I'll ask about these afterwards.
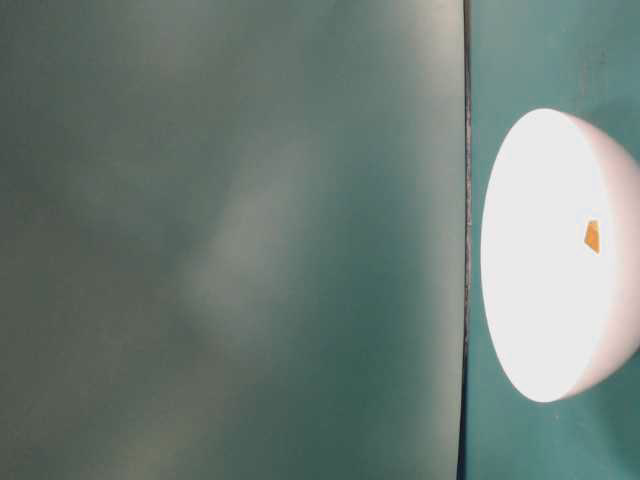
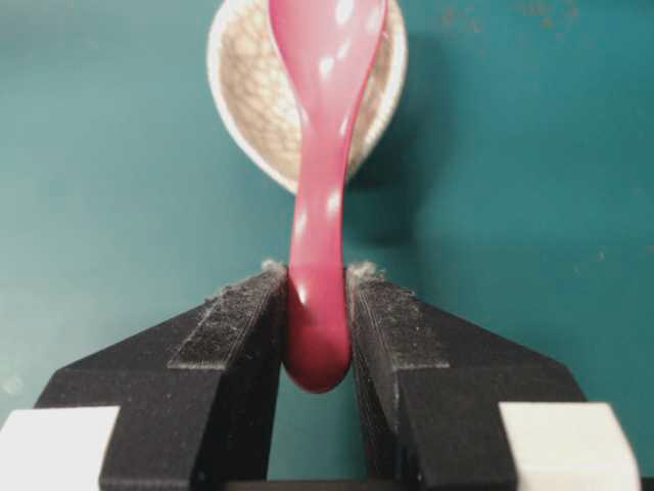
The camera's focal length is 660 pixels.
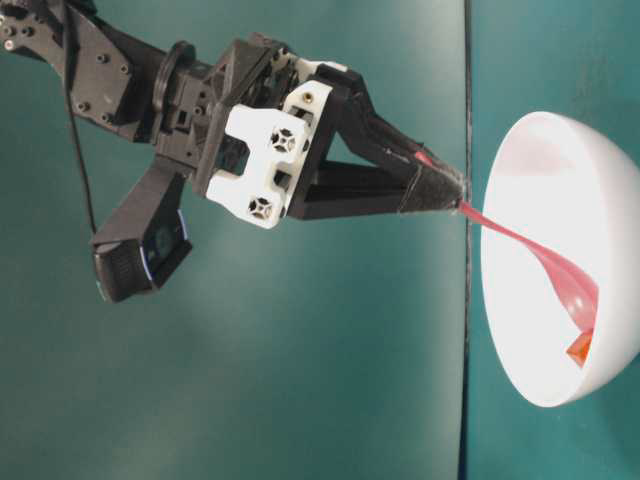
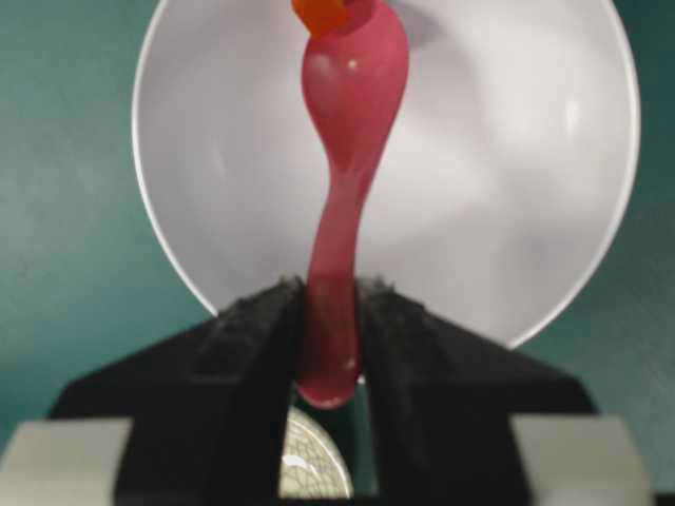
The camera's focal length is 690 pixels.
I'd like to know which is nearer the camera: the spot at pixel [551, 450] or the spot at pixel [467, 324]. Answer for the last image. the spot at pixel [551, 450]
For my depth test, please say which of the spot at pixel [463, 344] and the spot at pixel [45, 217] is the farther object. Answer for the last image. the spot at pixel [45, 217]
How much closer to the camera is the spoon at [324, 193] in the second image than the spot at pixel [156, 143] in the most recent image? 0.051 m
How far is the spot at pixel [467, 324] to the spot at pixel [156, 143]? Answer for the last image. 0.117 m
